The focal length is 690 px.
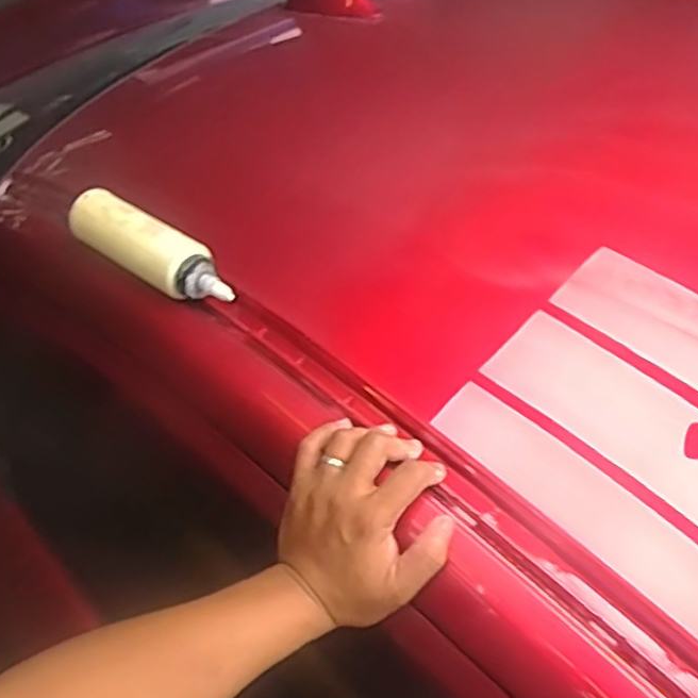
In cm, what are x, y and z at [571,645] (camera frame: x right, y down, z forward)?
(15.3, 20.3, 48.0)

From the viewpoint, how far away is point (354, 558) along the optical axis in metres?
0.474

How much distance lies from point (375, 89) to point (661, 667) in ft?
2.212

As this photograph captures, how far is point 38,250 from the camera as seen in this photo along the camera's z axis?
4.161 feet

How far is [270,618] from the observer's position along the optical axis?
0.459m

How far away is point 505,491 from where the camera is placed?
23.32 inches

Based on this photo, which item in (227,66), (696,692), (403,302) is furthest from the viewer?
(227,66)

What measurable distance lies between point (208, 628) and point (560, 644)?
9.48 inches

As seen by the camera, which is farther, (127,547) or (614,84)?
(127,547)

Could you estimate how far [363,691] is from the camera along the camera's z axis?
1108mm

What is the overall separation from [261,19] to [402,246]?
27.80 inches

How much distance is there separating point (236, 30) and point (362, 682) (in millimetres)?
1102

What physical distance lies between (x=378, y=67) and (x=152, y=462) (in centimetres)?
171.5

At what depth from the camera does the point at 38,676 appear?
0.353 m

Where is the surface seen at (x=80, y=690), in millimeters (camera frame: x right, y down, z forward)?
(-141, 178, 357)

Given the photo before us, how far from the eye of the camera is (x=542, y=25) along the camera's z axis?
97.2 centimetres

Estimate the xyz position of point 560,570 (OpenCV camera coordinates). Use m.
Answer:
(0.151, 0.158, 0.500)

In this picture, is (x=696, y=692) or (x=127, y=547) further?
(x=127, y=547)

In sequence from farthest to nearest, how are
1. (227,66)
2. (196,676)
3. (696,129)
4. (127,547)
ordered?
(127,547) → (227,66) → (696,129) → (196,676)

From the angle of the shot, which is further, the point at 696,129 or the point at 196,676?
the point at 696,129

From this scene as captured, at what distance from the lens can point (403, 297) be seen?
2.197ft

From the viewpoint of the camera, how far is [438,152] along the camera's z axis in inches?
28.91

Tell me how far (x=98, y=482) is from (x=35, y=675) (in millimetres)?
1839
